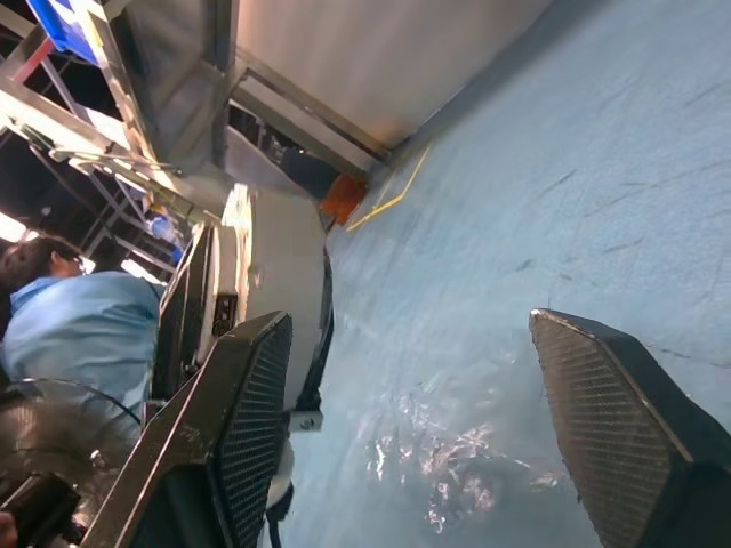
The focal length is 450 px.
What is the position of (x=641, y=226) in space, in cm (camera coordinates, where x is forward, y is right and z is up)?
(21.1, 13.3, 2.2)

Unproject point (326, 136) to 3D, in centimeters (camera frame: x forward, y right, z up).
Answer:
(101.7, -7.7, 31.0)

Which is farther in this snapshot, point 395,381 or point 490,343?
point 395,381

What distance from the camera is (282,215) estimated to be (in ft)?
0.420

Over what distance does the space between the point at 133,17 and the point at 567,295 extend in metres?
0.554

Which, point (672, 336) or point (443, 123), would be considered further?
point (443, 123)

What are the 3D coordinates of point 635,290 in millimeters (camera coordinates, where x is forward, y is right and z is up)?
(193, 119, -7)

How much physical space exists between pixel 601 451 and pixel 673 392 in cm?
1.6

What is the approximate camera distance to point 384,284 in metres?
0.524

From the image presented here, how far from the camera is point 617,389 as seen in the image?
2.79 inches

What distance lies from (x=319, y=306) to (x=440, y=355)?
207 mm

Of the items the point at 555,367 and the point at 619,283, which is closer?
the point at 555,367

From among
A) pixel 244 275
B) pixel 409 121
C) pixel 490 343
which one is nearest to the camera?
pixel 244 275

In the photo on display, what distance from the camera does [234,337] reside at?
84 millimetres

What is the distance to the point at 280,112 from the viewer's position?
3.317 feet

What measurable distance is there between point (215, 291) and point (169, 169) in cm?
82.9

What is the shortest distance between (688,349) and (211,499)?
0.548ft

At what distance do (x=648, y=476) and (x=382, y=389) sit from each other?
0.311 m

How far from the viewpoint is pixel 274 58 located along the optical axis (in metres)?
0.926

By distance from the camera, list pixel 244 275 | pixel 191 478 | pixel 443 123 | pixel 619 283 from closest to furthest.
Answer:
pixel 191 478
pixel 244 275
pixel 619 283
pixel 443 123

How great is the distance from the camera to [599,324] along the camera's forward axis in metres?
0.087

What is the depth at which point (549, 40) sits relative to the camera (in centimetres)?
47.8

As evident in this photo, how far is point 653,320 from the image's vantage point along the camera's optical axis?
17.7 centimetres
